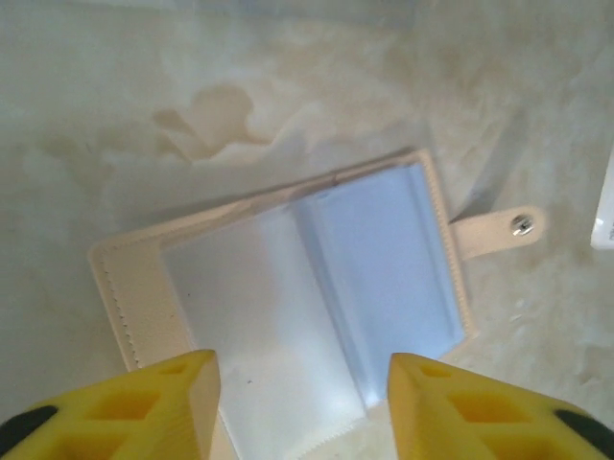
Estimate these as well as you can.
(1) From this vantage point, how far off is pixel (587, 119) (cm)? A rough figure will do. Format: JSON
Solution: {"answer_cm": 29}
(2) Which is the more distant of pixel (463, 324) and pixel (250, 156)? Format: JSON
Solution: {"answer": "pixel (463, 324)"}
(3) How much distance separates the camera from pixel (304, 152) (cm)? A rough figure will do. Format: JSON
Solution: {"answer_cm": 16}
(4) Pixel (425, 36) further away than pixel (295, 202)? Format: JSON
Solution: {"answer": true}
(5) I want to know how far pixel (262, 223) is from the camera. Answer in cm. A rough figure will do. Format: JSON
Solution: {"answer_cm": 15}
